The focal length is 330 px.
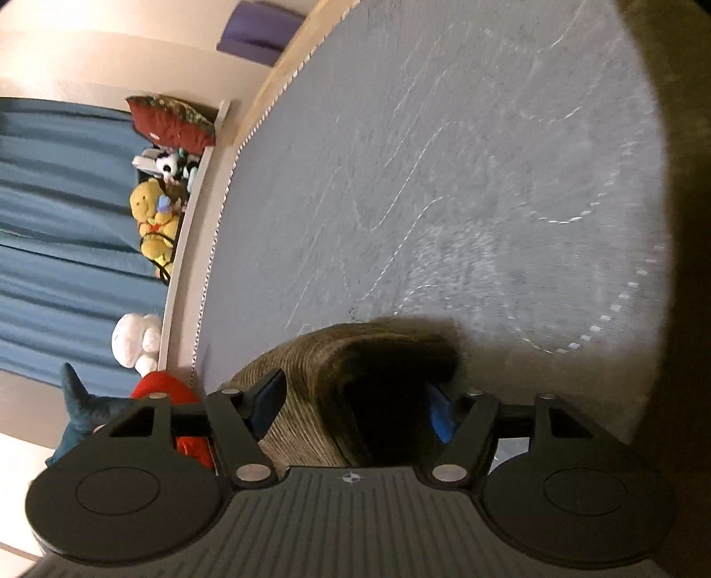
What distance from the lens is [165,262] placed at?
120.0 cm

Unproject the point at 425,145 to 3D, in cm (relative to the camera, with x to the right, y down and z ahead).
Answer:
(4.4, -9.4, 18.3)

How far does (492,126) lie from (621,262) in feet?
0.31

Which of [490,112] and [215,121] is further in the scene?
[215,121]

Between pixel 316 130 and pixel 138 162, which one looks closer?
pixel 316 130

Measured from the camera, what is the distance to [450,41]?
0.550ft

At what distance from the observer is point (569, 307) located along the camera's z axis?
100mm

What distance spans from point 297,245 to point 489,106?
24.9cm

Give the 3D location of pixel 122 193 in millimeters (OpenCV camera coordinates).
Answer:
(-1213, -561, 1382)

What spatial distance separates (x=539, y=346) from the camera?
0.11m

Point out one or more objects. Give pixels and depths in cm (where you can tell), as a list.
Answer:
- dark red cushion [173,124]: 91.7 cm
- leg cuff [350,378]

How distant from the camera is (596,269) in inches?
3.61

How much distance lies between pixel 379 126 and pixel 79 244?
1.81m

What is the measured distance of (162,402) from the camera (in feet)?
0.26

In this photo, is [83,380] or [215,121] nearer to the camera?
[215,121]

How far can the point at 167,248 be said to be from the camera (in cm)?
115.2

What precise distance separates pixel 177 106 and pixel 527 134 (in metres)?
1.21

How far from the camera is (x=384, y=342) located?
13.4 centimetres
